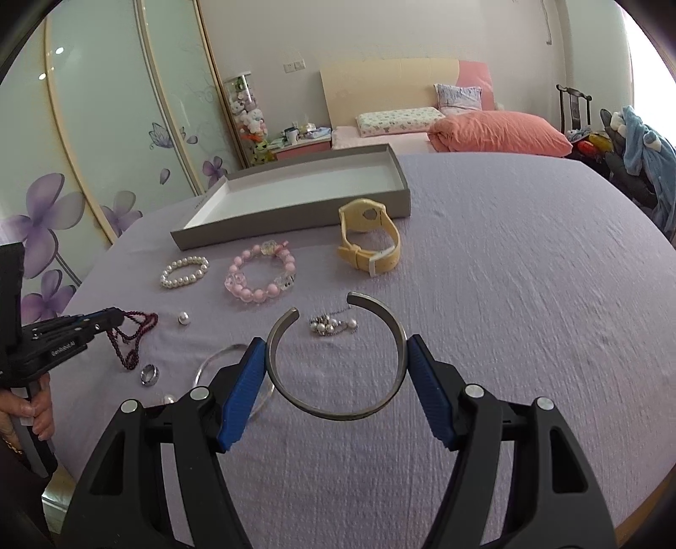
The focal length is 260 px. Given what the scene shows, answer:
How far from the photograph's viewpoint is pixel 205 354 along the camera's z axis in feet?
0.636

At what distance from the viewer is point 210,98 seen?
159.3 cm

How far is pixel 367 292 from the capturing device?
0.214 meters

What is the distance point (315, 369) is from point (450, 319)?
0.339 feet

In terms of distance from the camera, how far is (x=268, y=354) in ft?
0.377

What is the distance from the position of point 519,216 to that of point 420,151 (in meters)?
1.219

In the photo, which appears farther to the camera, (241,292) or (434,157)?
(434,157)

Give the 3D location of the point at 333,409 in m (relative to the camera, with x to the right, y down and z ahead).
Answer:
(-0.003, 0.084, 0.147)

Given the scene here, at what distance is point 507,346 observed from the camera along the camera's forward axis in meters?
0.149

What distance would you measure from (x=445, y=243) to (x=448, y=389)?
0.193 metres

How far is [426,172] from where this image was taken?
0.372 meters

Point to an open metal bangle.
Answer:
(338, 359)

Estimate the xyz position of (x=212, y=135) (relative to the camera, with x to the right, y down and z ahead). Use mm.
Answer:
(-981, -1092, 1674)

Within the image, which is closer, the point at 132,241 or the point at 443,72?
the point at 132,241

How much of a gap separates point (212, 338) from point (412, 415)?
0.172 metres

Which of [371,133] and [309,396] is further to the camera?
[371,133]

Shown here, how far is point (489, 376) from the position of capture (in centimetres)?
13.8

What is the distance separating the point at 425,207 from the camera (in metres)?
0.293
